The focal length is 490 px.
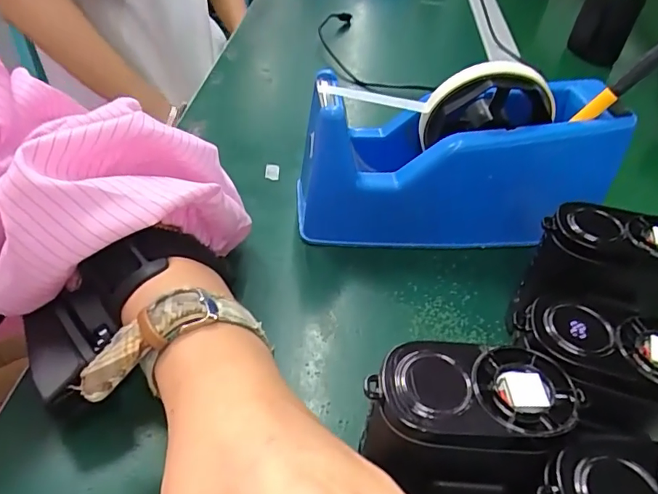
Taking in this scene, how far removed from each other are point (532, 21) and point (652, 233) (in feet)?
2.846

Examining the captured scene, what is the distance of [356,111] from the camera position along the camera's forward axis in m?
0.319

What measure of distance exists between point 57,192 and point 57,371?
78mm

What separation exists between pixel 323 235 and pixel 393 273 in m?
0.053

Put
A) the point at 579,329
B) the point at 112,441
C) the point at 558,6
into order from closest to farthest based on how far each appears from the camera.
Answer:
1. the point at 579,329
2. the point at 112,441
3. the point at 558,6

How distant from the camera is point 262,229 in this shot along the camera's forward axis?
342mm

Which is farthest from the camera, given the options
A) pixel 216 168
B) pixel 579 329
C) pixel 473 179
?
pixel 473 179

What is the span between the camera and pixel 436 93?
30.4 cm

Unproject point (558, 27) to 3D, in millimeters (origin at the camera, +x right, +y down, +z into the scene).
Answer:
(428, -407, 913)

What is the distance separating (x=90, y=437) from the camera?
22.8 cm

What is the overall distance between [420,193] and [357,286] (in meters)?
0.071

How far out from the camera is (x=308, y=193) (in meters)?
0.324

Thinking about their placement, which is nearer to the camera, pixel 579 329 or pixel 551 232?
pixel 579 329

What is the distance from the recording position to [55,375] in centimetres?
21.2

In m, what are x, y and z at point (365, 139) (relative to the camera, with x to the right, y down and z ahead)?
(0.026, -0.076, 0.347)

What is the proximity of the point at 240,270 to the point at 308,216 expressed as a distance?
57 mm

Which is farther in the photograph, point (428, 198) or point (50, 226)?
point (428, 198)

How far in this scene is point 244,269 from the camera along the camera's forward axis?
1.055ft

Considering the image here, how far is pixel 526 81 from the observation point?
29.7 cm

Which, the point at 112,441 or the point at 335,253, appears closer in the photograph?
the point at 112,441

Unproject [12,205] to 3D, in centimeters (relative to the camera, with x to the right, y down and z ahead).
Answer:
(-12.9, -1.7, 20.0)

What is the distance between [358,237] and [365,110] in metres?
0.083

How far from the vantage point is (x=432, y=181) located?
306mm
